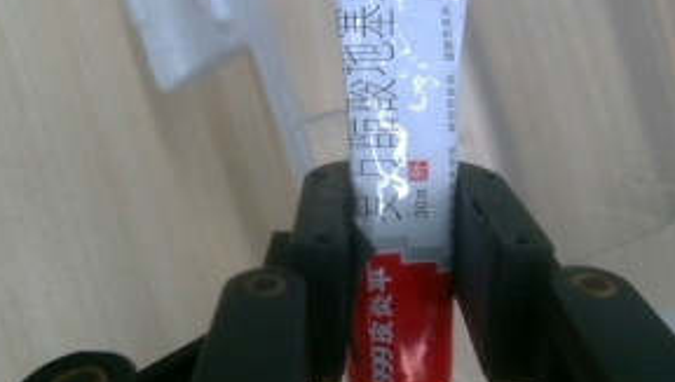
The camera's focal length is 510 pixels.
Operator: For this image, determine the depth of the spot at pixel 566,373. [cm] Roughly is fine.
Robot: 6
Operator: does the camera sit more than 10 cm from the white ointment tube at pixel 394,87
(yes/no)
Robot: no
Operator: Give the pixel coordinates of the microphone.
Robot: not in this picture
